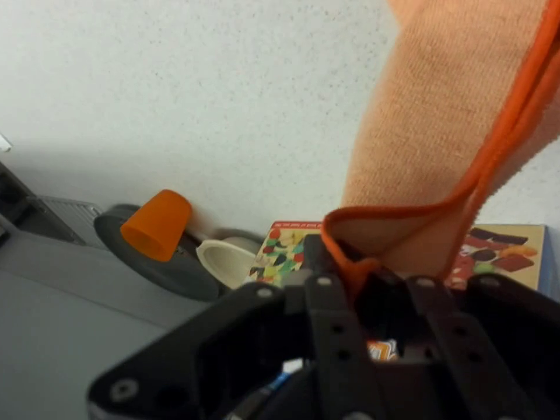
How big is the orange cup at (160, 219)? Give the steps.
Real size ≈ 9.8 cm
Opposite edges: (139, 251), (178, 193)
Apparent size = √((178 - 139)² + (251 - 193)²) = 70 px
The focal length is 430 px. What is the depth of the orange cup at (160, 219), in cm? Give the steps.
Depth = focal length · real size / apparent size = 430 · 9.8 / 70 = 60.2 cm
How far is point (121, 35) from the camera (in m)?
0.399
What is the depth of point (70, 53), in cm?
45.7
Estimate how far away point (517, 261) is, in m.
0.334
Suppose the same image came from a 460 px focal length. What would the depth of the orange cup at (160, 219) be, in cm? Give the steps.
Depth = focal length · real size / apparent size = 460 · 9.8 / 70 = 64.4 cm
